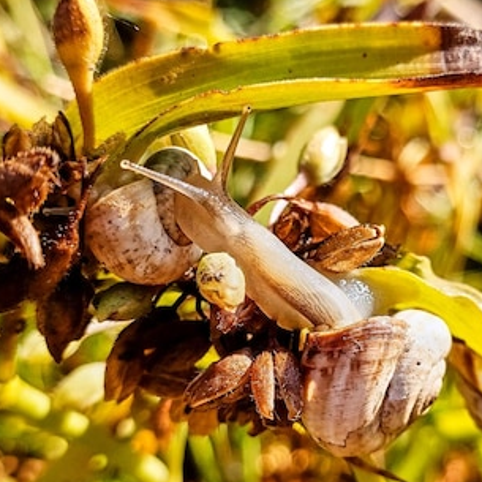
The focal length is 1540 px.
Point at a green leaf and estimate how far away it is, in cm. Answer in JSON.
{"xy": [332, 71], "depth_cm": 12.4}
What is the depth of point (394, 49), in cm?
12.3
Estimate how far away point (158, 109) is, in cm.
12.4
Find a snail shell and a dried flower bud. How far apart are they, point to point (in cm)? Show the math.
Snail shell: pixel (372, 380), depth ~ 12.0 cm
Dried flower bud: pixel (81, 49), depth ~ 12.0 cm
Difference across the image ~ 3.4 cm
Depth difference = 12.0 - 12.0 = 0.0 cm
Straight-line distance = sqrt(difference across the image**2 + depth difference**2) = sqrt(3.4**2 + 0.0**2) = 3.4 cm
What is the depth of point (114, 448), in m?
0.169
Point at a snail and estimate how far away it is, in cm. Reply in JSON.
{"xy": [329, 313], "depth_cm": 12.3}
